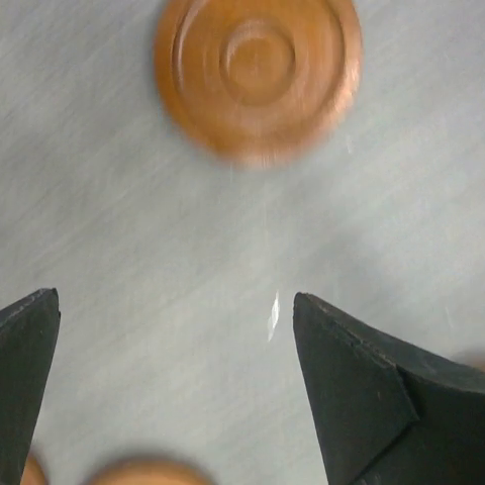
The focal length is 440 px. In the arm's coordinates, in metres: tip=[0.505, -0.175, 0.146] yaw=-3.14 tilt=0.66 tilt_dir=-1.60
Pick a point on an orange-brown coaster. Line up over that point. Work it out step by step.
Orange-brown coaster: at (258, 58)
Where the gripper would land: (172, 234)
Gap right in the image ≈ 0.046 m
Gap up in the image ≈ 0.098 m
Image right, in the arm's axes = (cos(yaw), sin(yaw)) = (cos(-3.14), sin(-3.14)) = (-1.000, -0.002)
Image up, in the arm's axes = (-sin(yaw), cos(yaw)) = (0.002, -1.000)
Move = gap right × image right + gap up × image up = 0.046 × (-1.000, -0.002) + 0.098 × (0.002, -1.000) = (-0.046, -0.098) m
Goal = tip + move = (0.505, -0.175) + (-0.046, -0.098) = (0.459, -0.273) m
Distance to move = √((-0.046)² + (-0.098)²) = 0.108 m
Already lined up (within 0.02 m)? 0.108 ≥ 0.02, so no
